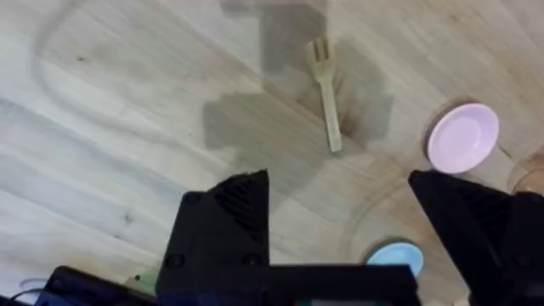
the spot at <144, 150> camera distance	0.301m
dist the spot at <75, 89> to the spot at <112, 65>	0.040m
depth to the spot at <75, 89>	0.270m
